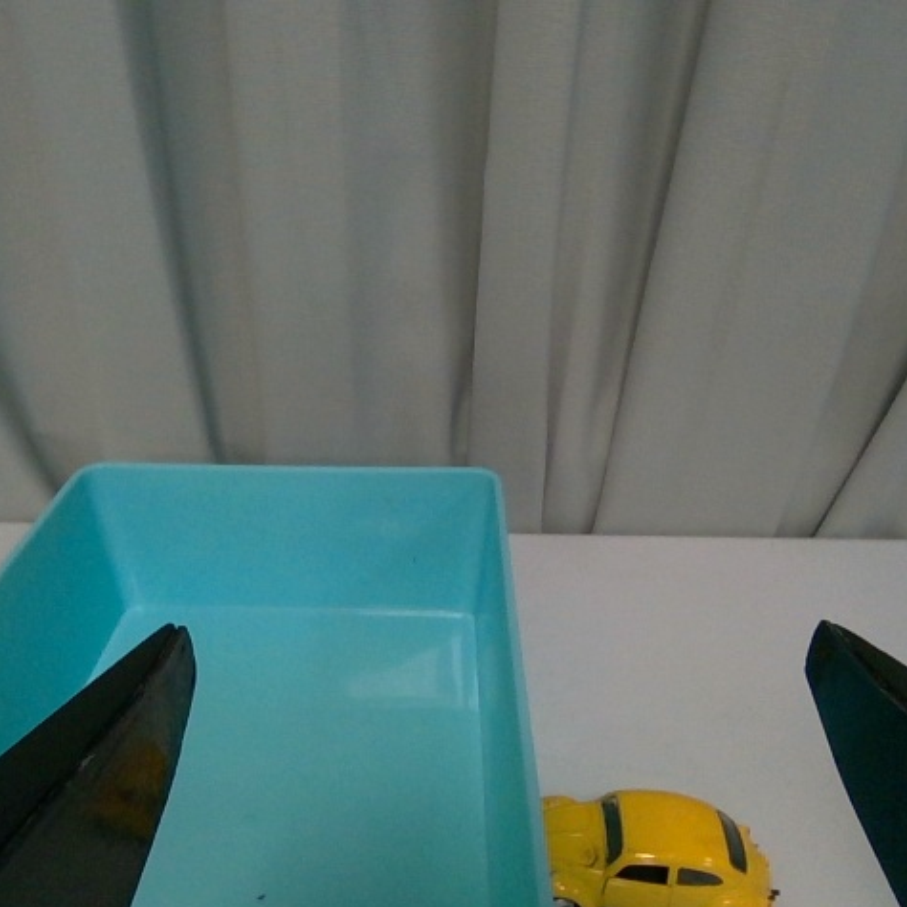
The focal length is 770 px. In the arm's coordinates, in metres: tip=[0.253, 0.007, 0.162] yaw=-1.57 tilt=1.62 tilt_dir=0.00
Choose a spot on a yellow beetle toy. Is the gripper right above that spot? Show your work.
Yellow beetle toy: pixel (661, 863)
Going straight down, the gripper lands: below the picture
Gap right in the picture ≈ 0.091 m
Gap up in the picture ≈ 0.113 m
Picture right, in the arm's axes = (cos(yaw), sin(yaw)) = (cos(-1.57), sin(-1.57)) = (0.001, -1.000)
Picture up, in the arm's axes = (-sin(yaw), cos(yaw)) = (1.000, 0.001)
Move = gap right · picture right + gap up · picture up = 0.091 · (0.001, -1.000) + 0.113 · (1.000, 0.001) = (0.113, -0.091) m
New position = tip + move = (0.253, 0.007) + (0.113, -0.091) = (0.366, -0.084) m
Length of the move = √(0.113² + (-0.091)²) = 0.145 m
Lined up (within 0.02 m)? 0.145 ≥ 0.02, so no
